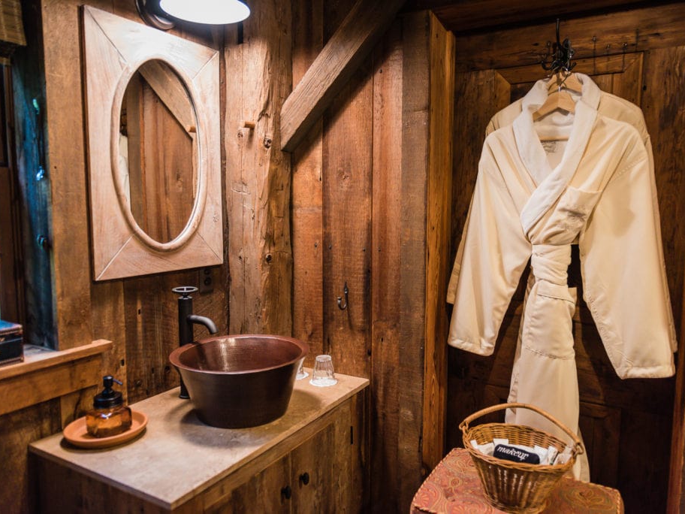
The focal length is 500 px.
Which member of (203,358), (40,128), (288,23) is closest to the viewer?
(40,128)

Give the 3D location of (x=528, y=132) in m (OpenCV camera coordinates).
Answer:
(0.57, -0.38, 1.52)

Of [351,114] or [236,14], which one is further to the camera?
[351,114]

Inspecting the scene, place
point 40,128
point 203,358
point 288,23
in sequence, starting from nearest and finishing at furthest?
1. point 40,128
2. point 203,358
3. point 288,23

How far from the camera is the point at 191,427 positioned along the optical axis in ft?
4.40

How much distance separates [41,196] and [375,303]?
104 cm

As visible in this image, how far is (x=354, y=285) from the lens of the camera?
178 cm

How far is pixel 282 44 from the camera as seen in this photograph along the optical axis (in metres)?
1.77

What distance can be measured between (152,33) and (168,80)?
0.14 metres

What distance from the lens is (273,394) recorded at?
4.31 ft

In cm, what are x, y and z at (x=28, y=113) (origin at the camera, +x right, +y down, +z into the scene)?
(-79, -36, 127)

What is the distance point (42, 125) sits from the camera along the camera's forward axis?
1.25 meters

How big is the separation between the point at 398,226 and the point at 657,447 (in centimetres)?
106

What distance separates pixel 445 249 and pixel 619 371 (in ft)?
2.11

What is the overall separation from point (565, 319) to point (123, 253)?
50.9 inches

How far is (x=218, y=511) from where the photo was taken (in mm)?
1148

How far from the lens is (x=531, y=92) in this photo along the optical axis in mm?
1550

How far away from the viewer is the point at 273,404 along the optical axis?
4.35 ft

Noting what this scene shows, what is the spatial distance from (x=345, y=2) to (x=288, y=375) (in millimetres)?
1241

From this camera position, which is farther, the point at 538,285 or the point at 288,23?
the point at 288,23

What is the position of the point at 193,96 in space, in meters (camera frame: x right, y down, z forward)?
(-0.48, -0.52, 1.63)

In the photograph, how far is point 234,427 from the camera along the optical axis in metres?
1.31

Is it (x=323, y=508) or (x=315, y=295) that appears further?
(x=315, y=295)
